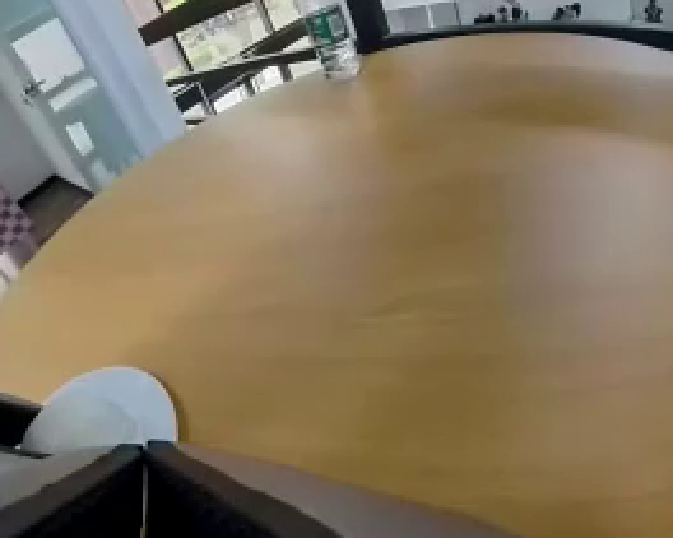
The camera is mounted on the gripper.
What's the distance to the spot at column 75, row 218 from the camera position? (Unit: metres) The depth is 0.6 m.
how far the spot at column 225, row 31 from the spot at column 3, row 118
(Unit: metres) The distance is about 3.2 m.
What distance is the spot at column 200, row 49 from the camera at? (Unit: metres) Somewhere near 4.3 m.
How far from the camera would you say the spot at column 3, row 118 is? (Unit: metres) About 2.6 m from the camera.
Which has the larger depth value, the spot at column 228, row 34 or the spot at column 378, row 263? The spot at column 228, row 34, I'd say.
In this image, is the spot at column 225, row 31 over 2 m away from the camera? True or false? True.
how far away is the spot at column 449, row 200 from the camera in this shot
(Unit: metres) Somewhere near 0.3 m.
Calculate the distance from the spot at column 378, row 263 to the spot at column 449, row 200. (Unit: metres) roughly 0.1 m
